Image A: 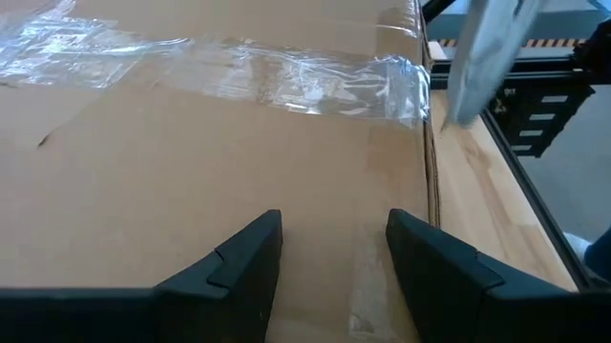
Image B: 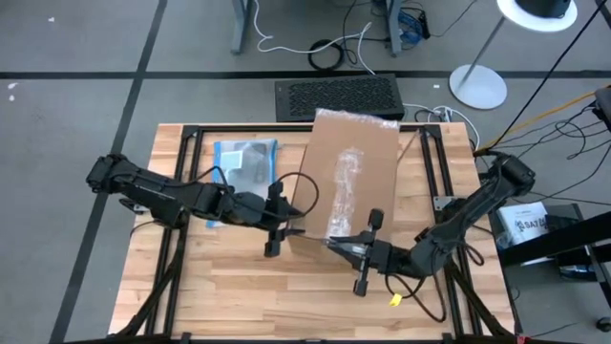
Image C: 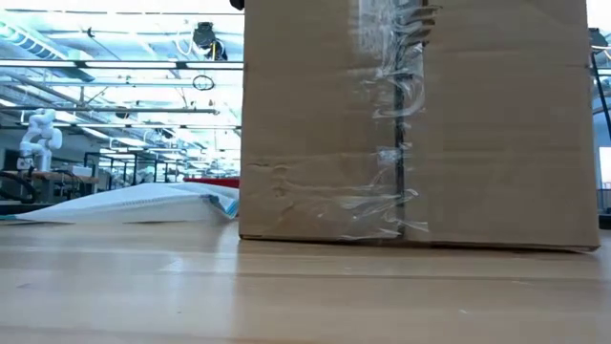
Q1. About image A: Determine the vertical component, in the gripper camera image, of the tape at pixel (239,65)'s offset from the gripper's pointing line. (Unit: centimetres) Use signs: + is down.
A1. -5.3

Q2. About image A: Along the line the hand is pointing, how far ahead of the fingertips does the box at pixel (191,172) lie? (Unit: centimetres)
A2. 2.8

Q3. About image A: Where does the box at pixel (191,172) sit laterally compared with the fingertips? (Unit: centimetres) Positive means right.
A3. -6.0

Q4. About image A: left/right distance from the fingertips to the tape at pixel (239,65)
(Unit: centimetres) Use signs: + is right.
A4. -5.1

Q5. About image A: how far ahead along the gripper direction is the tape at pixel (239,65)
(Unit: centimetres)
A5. 9.5

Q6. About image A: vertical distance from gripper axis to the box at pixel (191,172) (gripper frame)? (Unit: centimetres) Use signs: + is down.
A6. -1.1

